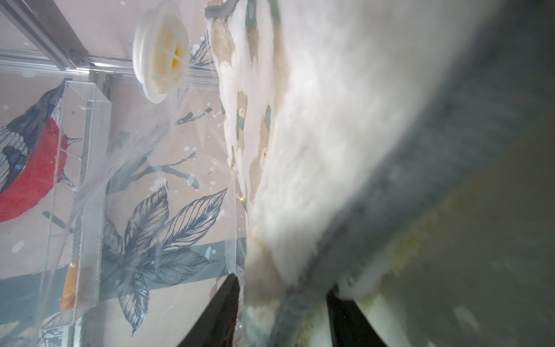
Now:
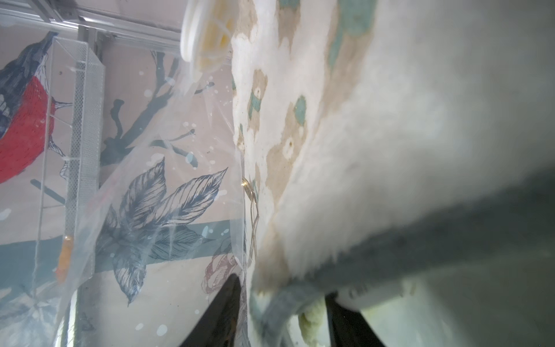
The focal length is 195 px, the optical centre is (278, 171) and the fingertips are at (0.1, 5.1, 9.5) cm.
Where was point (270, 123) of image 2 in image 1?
[251, 139]
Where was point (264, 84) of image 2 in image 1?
[246, 103]
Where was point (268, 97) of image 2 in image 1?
[249, 114]
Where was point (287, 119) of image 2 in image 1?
[261, 131]
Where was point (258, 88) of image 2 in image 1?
[242, 108]
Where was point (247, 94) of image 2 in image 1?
[234, 116]
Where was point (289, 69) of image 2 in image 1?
[258, 83]
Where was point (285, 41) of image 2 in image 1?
[255, 60]
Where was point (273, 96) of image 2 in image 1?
[251, 112]
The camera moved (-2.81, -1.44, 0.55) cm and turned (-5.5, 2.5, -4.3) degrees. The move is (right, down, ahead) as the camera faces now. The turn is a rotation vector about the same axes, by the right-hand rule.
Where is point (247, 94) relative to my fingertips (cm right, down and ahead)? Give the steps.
In image 1: (234, 116)
Lens distortion: small
With the camera's turn undone = (234, 116) rotated by (5.5, -2.5, 4.3) degrees = (228, 91)
Parallax in x = 228 - 247 = -19 px
Pixels from centre = 228 - 278 = -50 px
Depth = (focal length * move right - pixels from centre * move ahead) / parallax = (195 * (-2.81) - (-50) * 0.55) / (-19) = (-547.95 - (-27.5)) / (-19) = -520.45 / (-19) = 27.4 cm
Right of the camera ≈ -4.5 cm
Down from the camera ≈ -10.1 cm
From the fingertips = (right, down, depth) - fingertips = (-4.5, -10.1, 27.4) - (0.1, 5.1, 9.5) = (-4.6, -15.2, 17.9) cm
Between the fingers? no
